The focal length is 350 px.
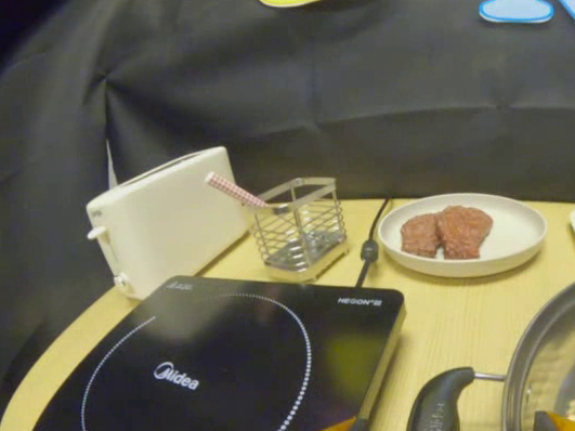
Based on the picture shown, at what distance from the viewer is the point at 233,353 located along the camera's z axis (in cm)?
23.4

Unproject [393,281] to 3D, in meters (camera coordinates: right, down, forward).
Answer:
(0.113, 0.080, 0.352)

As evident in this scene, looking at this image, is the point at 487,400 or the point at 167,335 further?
the point at 167,335

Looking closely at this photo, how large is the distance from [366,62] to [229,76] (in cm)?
29.3

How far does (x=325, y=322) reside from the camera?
23.9cm

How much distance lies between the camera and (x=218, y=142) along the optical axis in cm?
73.6

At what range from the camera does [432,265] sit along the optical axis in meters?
0.322

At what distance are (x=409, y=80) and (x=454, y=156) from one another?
161 millimetres

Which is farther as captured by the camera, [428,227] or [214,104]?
[214,104]

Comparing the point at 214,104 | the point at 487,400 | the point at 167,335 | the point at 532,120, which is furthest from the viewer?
the point at 214,104

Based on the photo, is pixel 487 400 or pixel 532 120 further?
pixel 532 120

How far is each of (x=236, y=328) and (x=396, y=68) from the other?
0.481 meters

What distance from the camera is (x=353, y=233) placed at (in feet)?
1.619

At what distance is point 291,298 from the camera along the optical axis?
28.3 centimetres

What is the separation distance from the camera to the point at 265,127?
664 mm

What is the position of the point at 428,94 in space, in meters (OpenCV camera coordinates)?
(0.197, -0.224, 0.487)

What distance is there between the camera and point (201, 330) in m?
0.273

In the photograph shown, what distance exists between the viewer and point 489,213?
0.415m

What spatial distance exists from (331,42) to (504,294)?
0.532 meters

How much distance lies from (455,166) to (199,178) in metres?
0.396

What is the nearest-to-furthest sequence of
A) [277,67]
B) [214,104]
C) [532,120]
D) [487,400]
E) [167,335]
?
1. [487,400]
2. [167,335]
3. [532,120]
4. [277,67]
5. [214,104]

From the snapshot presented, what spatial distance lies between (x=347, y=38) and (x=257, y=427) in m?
0.607

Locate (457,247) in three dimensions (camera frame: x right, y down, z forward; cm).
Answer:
(18.6, 3.8, 34.6)
